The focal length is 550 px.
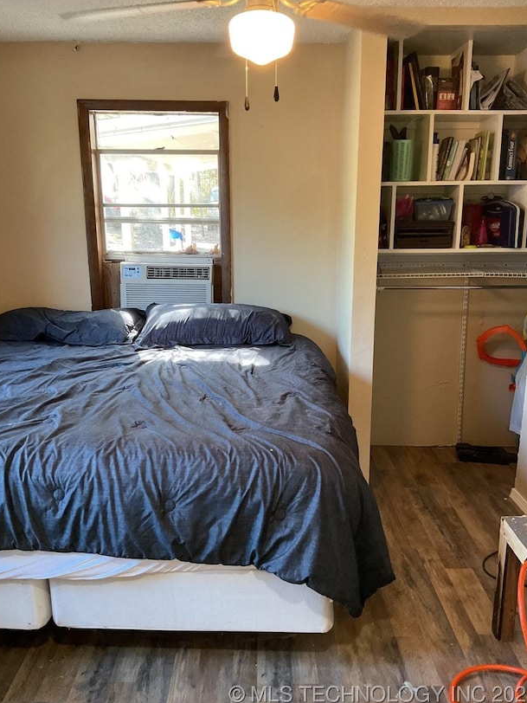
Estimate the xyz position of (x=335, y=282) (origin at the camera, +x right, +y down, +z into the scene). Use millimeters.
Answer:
(456, -437, 3489)

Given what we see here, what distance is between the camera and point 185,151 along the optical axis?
349 cm

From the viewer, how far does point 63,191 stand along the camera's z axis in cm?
343

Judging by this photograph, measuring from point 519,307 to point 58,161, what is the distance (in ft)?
9.83

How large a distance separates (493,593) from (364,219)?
1.77 m

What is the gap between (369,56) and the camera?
2.58m

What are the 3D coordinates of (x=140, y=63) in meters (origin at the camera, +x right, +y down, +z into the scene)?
(-0.73, -1.71, 3.26)

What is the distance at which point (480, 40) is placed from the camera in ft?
9.34

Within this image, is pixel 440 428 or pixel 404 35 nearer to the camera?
pixel 404 35

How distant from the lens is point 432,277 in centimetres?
336

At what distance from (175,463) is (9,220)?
96.6 inches

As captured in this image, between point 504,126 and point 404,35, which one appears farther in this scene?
point 504,126

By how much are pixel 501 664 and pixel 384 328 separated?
1.99 metres

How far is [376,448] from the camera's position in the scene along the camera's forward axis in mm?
3581

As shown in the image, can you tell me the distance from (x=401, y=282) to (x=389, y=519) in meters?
1.42

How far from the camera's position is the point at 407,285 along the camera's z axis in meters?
3.33

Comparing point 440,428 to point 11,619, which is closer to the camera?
point 11,619

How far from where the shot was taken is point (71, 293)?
355 centimetres

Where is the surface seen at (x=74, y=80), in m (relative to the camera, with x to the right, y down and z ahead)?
(-1.13, -1.62, 3.29)

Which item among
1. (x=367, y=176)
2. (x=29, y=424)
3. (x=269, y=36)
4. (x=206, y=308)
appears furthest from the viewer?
(x=206, y=308)

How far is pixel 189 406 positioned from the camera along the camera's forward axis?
2.19 meters

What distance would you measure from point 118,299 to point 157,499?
215 centimetres

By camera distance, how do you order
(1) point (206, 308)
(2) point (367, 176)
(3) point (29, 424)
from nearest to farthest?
(3) point (29, 424), (2) point (367, 176), (1) point (206, 308)
